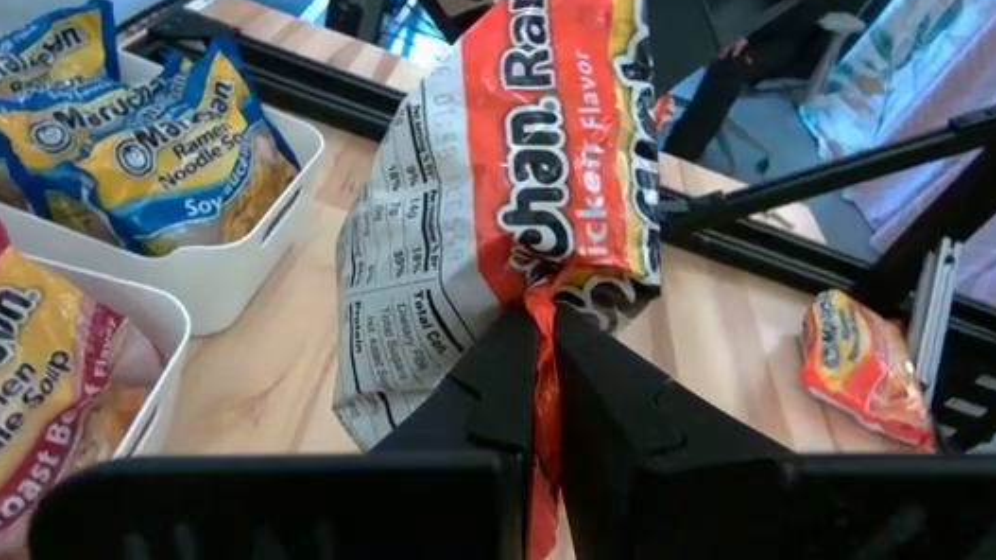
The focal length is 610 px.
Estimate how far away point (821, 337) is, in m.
0.523
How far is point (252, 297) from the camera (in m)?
0.403
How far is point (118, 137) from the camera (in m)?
0.310
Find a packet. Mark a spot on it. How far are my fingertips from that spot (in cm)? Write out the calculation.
Where the fingertips would meet: pixel (538, 332), depth ≈ 11.0 cm
Packet: pixel (550, 125), depth ≈ 10.9 cm
Forward = object depth - fingertip depth = 10.9 - 11.0 = -0.1 cm
Right of the fingertips ≈ 0.2 cm
Down from the fingertips ≈ -3.7 cm
Distance = √(forward² + right² + down²) = √((-0.1)² + 0.2² + (-3.7)²) = 3.7 cm
